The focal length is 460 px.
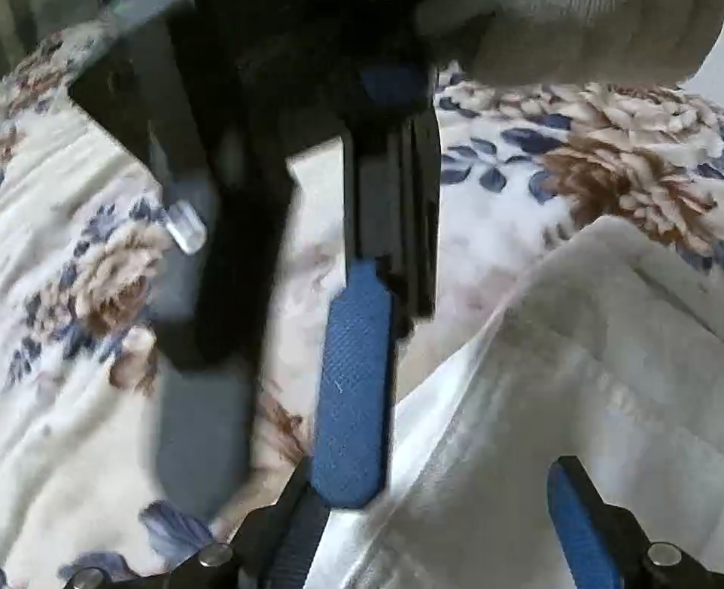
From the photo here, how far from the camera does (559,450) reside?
14.6 cm

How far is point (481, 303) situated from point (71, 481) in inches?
10.44

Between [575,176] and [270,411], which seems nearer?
[270,411]

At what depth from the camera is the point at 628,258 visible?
189 millimetres

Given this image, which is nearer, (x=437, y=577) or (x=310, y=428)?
(x=437, y=577)

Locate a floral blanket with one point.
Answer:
[21,321]

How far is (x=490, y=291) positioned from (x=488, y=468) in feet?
0.42

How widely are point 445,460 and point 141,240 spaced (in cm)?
28.4

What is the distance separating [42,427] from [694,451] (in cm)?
36.0

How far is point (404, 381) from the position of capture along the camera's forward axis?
0.22 meters

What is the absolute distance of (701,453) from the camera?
0.14 m

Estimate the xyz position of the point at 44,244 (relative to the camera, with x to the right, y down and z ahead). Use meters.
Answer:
(-0.286, -0.052, 0.346)

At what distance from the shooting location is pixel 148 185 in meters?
0.36

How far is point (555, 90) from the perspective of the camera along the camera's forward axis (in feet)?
1.25

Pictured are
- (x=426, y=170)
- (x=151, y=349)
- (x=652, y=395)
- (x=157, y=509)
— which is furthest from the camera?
(x=151, y=349)

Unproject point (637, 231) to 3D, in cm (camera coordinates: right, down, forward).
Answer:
(13.2, -3.4, 19.8)

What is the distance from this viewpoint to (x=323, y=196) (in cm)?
31.4

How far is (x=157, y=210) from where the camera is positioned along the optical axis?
0.34 metres
